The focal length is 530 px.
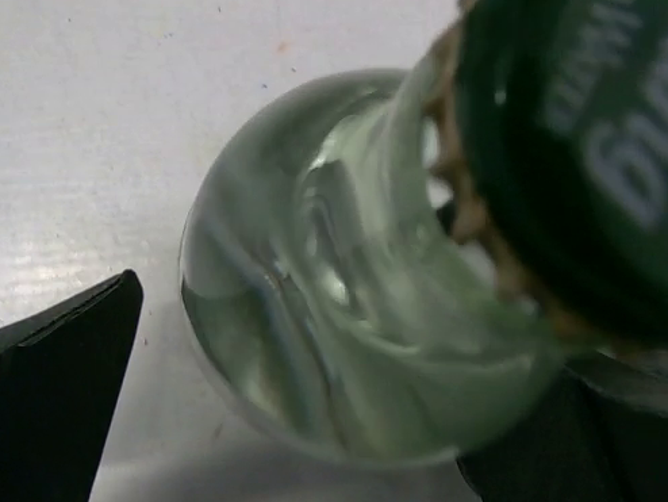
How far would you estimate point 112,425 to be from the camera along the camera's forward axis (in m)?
0.171

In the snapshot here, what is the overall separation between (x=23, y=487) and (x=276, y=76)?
6.35 inches

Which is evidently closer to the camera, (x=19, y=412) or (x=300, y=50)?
(x=19, y=412)

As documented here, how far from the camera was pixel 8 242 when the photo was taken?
173 millimetres

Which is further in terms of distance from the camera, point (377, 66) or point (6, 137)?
point (377, 66)

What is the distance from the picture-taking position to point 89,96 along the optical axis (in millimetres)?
187

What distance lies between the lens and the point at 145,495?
170 millimetres

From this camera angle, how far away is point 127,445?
0.560ft

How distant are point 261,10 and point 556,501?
194 millimetres

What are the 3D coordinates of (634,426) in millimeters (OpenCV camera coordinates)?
(35, 21, 64)

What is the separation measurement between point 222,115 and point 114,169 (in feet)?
0.145

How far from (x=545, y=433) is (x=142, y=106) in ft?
0.554

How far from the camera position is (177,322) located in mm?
181

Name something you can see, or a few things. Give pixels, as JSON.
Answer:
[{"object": "green-capped bottle", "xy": [326, 305]}]

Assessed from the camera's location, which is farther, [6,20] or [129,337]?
[6,20]

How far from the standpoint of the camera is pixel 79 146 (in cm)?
18.3

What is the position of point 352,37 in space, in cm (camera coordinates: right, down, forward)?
(0.8, -8.8, 21.5)

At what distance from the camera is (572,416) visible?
7.8 centimetres
